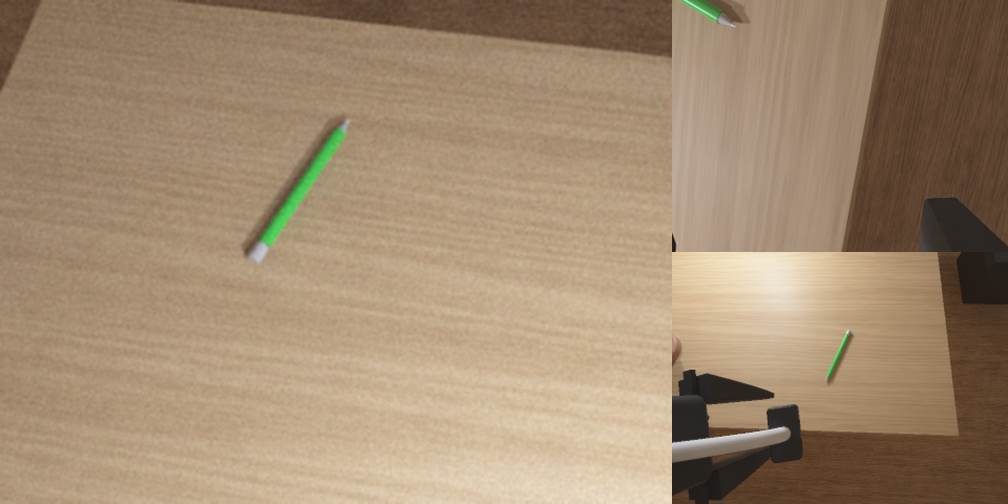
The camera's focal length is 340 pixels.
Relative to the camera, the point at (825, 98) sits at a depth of 261mm.
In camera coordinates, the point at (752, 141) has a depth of 278mm.
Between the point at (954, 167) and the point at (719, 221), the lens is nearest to the point at (719, 221).
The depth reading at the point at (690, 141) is 287mm.
